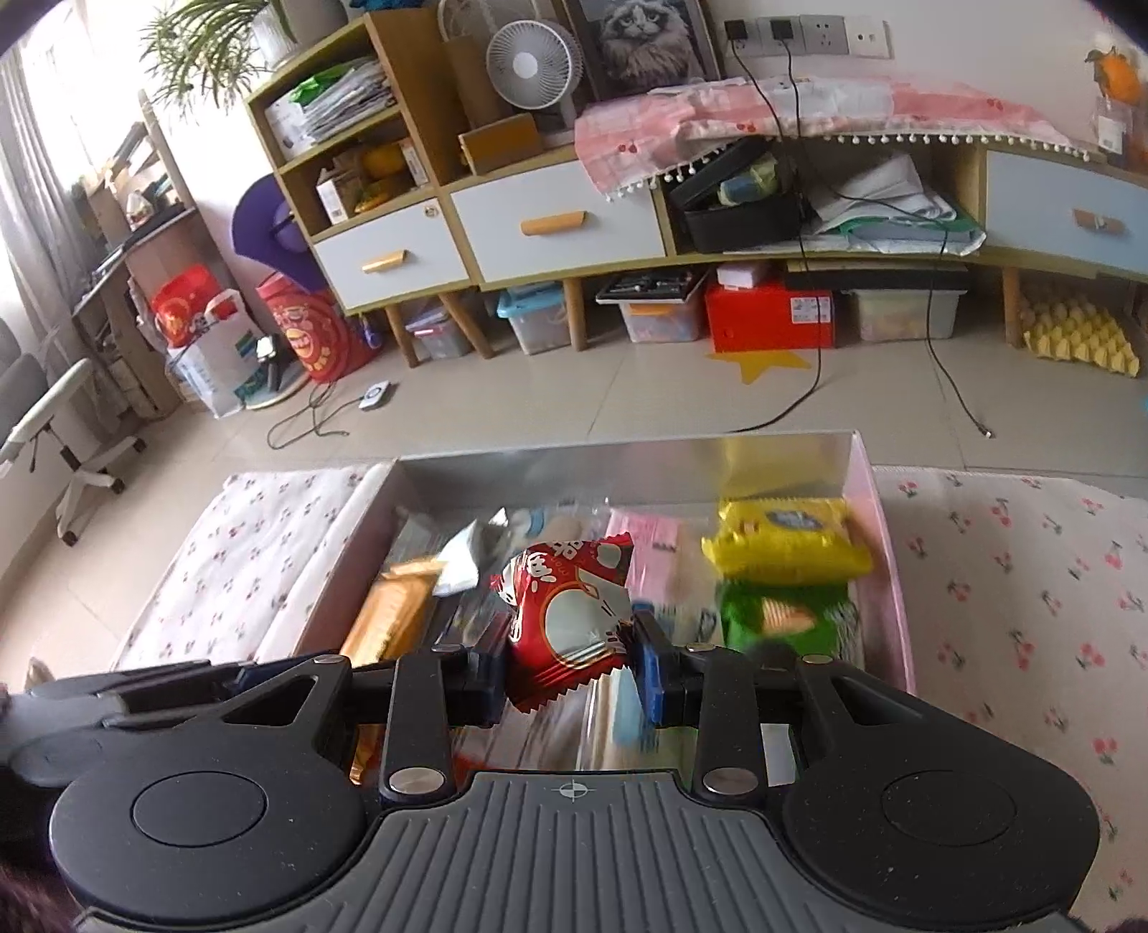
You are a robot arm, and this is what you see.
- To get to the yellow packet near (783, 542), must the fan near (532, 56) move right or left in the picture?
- right
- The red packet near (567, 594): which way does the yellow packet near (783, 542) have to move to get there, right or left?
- left
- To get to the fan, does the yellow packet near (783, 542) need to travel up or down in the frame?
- up
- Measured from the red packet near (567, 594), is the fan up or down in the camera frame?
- up
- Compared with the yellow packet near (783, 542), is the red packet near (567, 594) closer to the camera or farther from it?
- closer
